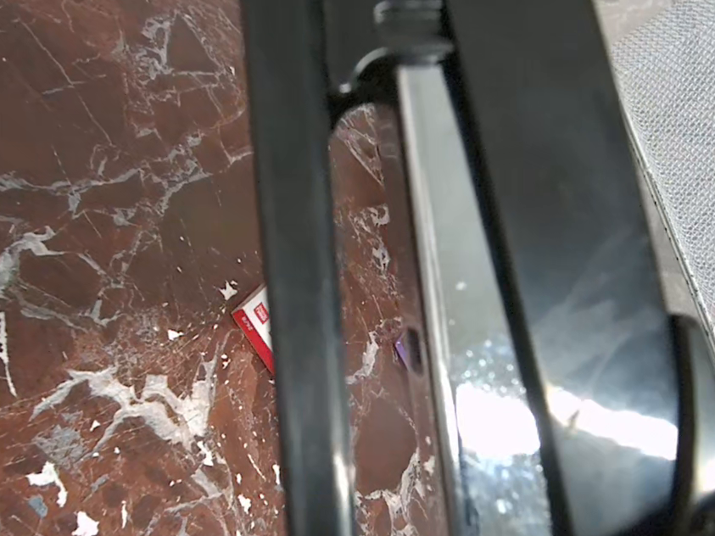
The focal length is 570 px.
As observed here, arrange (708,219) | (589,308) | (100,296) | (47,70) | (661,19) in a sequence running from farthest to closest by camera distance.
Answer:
(661,19) > (708,219) > (47,70) > (100,296) > (589,308)

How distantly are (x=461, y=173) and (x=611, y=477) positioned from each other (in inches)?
1.64

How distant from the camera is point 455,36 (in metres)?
0.077

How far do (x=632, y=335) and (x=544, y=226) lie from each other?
0.017 m

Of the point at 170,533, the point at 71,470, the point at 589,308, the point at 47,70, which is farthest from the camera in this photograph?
the point at 47,70

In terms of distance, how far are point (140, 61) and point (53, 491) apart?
23.2 cm

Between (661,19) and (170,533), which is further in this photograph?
(661,19)

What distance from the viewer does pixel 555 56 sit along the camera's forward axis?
77 mm

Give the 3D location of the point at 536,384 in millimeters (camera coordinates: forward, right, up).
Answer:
(72, 23, -14)

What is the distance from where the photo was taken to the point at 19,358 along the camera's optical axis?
8.82 inches

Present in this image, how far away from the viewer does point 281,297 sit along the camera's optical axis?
68 millimetres

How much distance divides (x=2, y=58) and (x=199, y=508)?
214 mm

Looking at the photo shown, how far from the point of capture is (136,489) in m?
0.240

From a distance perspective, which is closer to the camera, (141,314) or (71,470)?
(71,470)

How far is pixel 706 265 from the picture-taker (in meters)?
0.573

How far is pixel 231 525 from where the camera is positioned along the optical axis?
0.269 m

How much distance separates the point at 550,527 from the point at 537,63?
57mm

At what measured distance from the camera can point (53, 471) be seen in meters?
0.216

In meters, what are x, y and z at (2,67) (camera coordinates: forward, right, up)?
(0.269, -0.162, 0.084)

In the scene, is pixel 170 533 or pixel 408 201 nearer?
pixel 408 201

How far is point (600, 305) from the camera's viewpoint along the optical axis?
7.3cm

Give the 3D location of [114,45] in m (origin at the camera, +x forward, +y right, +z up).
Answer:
(0.333, -0.136, 0.115)
